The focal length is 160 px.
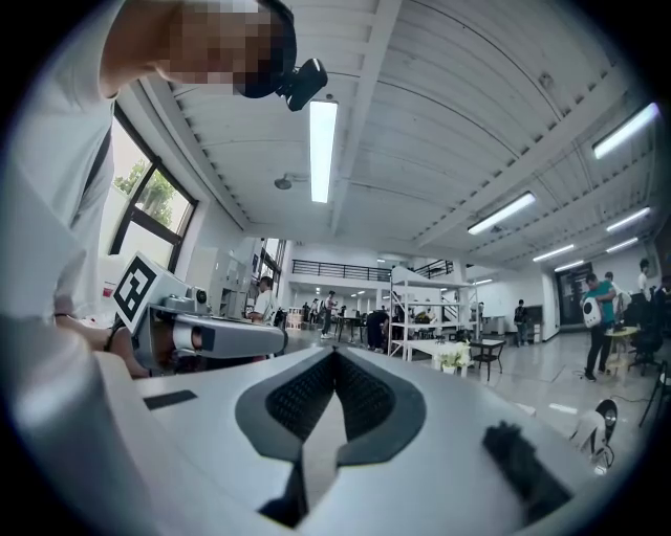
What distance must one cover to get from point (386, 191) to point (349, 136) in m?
1.10

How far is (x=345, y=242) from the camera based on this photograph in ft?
11.18

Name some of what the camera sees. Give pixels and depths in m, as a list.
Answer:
- flowers (453, 359): 0.568 m

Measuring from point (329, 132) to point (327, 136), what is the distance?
4.5cm

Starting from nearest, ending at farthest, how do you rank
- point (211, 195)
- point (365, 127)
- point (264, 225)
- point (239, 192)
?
point (365, 127) → point (211, 195) → point (239, 192) → point (264, 225)

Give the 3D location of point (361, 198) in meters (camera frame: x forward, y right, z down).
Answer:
(2.391, 0.386, -1.117)

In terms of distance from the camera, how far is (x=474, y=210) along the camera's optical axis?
6.214 ft

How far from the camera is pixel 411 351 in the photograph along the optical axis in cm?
238.5

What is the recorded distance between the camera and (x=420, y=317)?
2.98 m

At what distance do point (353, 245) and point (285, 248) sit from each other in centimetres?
297.4

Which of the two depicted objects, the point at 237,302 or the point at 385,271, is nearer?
the point at 237,302

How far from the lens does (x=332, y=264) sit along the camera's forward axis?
544.1cm

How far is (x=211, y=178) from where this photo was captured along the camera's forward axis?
175.5 cm

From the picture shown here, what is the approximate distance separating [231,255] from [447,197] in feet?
11.40

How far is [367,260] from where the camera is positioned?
18.240 ft

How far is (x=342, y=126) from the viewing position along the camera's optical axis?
1257 millimetres

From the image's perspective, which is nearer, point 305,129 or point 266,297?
point 305,129

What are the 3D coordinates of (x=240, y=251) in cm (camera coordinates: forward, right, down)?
(322.9, -217.0, -36.7)
